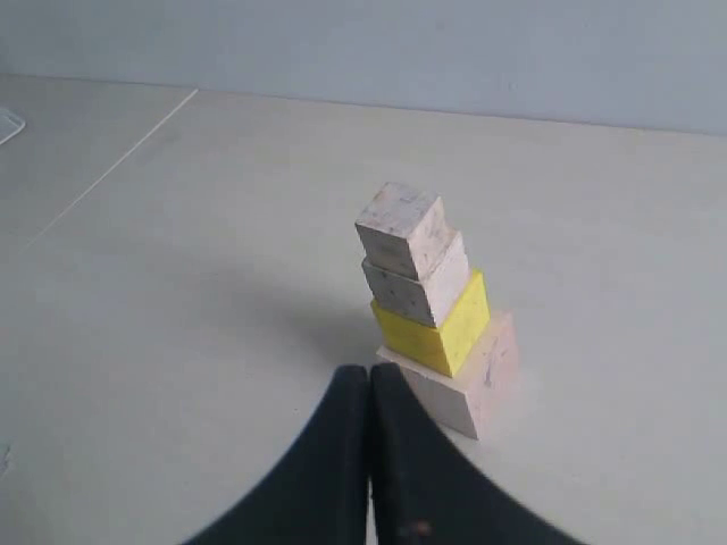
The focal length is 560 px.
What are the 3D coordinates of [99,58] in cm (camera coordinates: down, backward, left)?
(-38.1, -112.0, 51.9)

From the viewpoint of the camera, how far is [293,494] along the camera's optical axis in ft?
0.234

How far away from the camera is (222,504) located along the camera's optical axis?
48.7 cm

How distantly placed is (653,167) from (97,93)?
102.1cm

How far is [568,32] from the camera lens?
0.598 metres

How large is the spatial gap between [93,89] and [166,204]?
0.505m

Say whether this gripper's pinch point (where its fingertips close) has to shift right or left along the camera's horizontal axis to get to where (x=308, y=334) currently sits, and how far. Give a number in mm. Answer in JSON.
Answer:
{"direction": "left", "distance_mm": 57}

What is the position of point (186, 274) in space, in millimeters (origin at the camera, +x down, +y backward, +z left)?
(29, -701, 218)

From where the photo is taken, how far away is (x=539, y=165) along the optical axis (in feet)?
2.134

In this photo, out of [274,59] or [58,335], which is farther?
[274,59]

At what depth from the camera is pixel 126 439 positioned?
562mm

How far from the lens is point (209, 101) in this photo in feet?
3.237

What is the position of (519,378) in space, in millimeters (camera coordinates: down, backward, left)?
(110, -483, -136)

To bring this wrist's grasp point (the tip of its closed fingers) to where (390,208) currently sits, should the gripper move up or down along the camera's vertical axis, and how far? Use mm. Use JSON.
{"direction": "up", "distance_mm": 59}

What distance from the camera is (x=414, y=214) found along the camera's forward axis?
324 mm

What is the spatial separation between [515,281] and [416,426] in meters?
0.484

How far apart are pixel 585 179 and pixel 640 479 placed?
32.2cm

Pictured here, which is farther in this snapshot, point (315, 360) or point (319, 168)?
point (319, 168)

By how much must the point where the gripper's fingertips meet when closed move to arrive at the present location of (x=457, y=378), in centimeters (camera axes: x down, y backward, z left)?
(6.1, -29.2, -6.9)

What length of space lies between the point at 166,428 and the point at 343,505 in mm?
544

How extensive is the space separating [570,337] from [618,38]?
1.035 ft

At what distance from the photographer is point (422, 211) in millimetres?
324

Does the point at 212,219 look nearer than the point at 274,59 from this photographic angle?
Yes

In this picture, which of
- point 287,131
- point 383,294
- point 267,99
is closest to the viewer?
point 383,294

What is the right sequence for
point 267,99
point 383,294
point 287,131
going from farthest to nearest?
1. point 267,99
2. point 287,131
3. point 383,294

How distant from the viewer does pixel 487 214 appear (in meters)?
0.622

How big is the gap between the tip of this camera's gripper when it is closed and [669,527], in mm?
367
